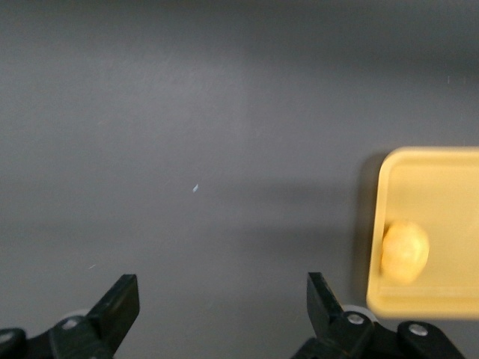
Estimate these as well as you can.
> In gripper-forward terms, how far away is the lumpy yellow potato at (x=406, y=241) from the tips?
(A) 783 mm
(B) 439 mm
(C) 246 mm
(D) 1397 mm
C
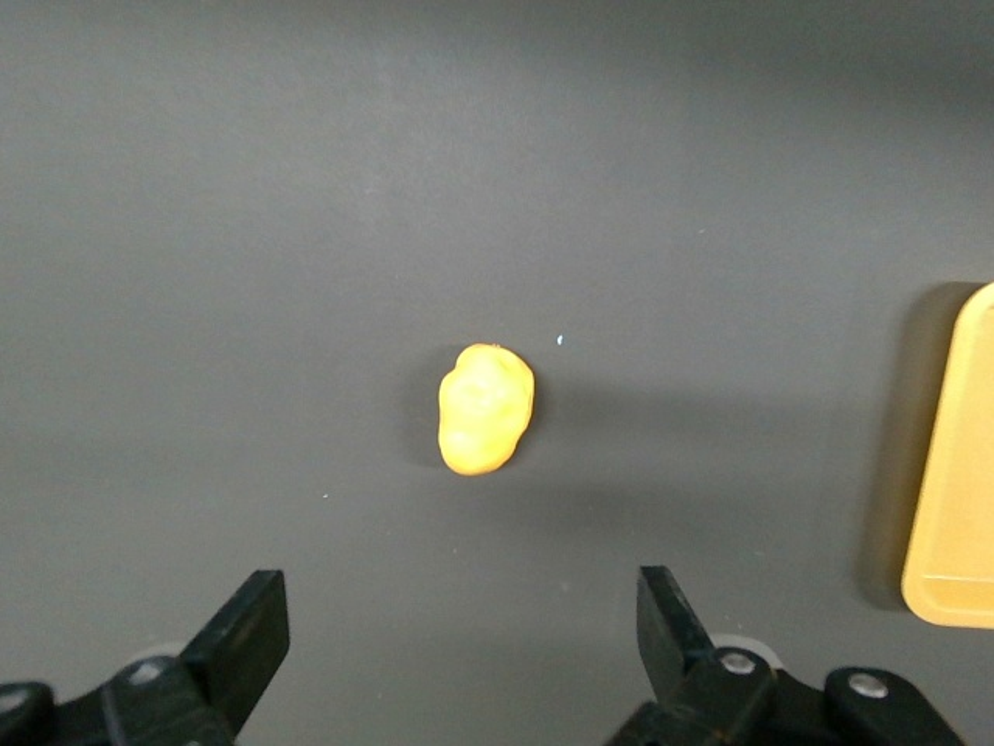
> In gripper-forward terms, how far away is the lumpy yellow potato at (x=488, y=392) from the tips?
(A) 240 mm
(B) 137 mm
A
